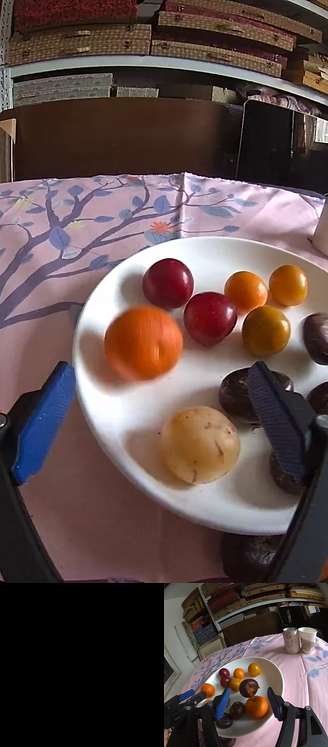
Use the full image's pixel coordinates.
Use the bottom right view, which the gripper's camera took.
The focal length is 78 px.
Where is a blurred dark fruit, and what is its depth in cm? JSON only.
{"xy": [249, 687], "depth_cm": 15.7}
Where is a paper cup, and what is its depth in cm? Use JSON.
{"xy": [307, 639], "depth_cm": 18.5}
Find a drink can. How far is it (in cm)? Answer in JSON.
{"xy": [290, 640], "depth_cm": 22.4}
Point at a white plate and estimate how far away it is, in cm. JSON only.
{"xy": [273, 671], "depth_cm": 19.5}
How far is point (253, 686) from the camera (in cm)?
16.1
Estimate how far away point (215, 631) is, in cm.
111.8
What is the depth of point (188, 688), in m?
0.329
